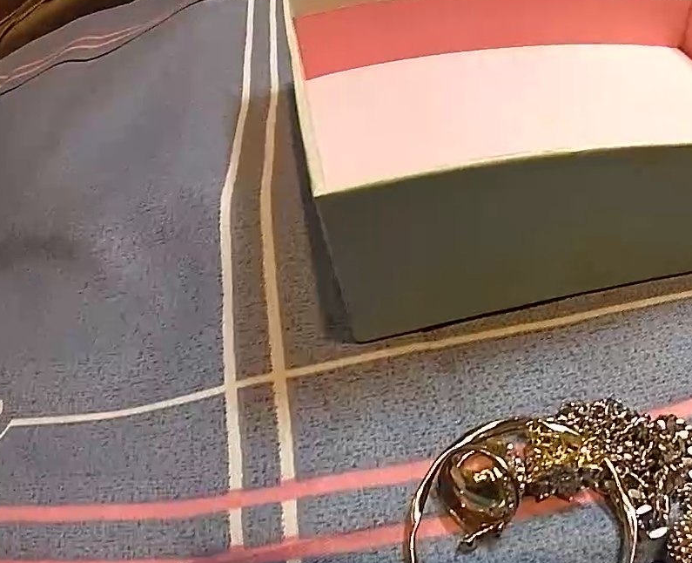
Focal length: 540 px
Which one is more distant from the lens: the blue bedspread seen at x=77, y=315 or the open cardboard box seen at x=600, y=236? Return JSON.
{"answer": "blue bedspread"}

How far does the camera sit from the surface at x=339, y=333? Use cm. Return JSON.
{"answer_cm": 13.8}

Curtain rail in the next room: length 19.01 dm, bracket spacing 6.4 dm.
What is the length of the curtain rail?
The curtain rail is 19.01 dm long.

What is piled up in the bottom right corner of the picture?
A pile of jewellery

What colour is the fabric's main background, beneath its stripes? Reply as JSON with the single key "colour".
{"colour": "blue"}

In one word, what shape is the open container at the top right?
Rectangular

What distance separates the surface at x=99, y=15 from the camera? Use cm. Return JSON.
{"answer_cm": 38.1}

